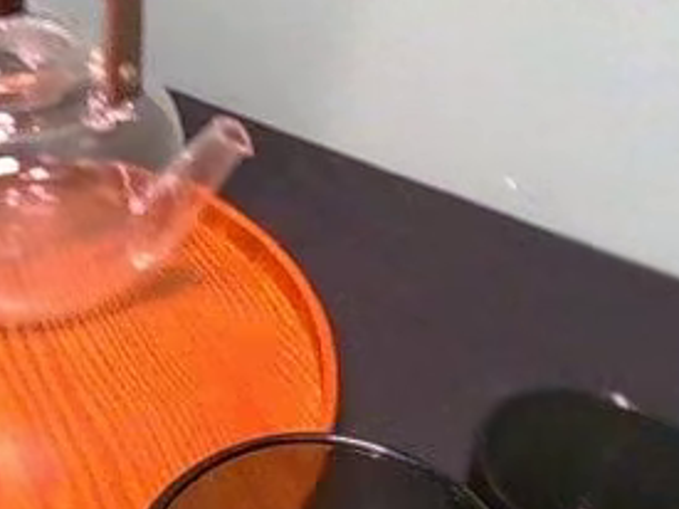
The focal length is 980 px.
Question: So how far away from us is the spot at pixel (262, 75) in this picture? (in centimetres) A rough figure will do. Digits only.
Answer: 58

Question: From where this photo was taken, how far away is the spot at pixel (556, 376)? (in centimetres) A rough figure will do. Digits only.
Answer: 39

Question: How far away from the viewer does the spot at pixel (453, 369) sit? (in centimetres) A rough figure will do. Digits only.
Answer: 39

Question: The spot at pixel (593, 334) is how far from the camera? (in centimetres) A rough figure will do. Digits only.
Answer: 42

Question: Let me know whether the spot at pixel (371, 277) is farther from the camera than 65 cm.
Answer: no

